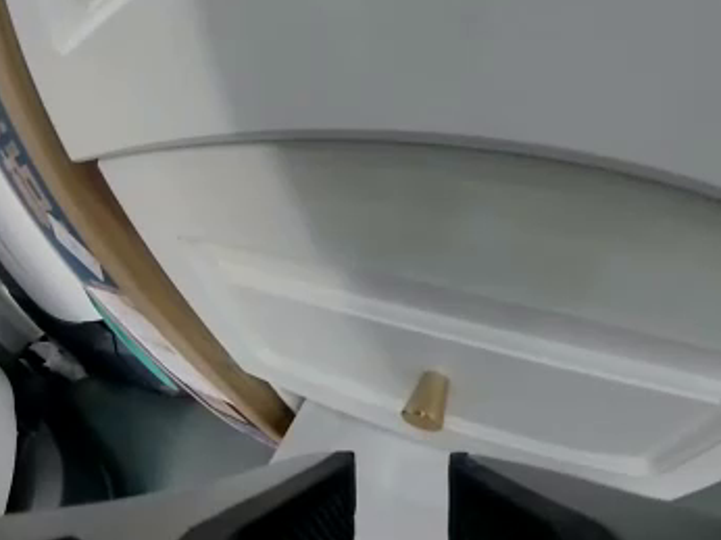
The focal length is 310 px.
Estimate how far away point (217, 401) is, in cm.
36.4
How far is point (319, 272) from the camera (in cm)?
12.2
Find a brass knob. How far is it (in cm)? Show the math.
Location: (426, 401)
Opposite edges: (421, 430), (430, 371)
Size in the image = √((430 − 421)² + (430 − 371)²) = 60 px
True size ≈ 2.7 cm
Distance = focal length × true size ÷ size in the image = 310 × 2.7 ÷ 60 = 13.9 cm
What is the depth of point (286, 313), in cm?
15.9
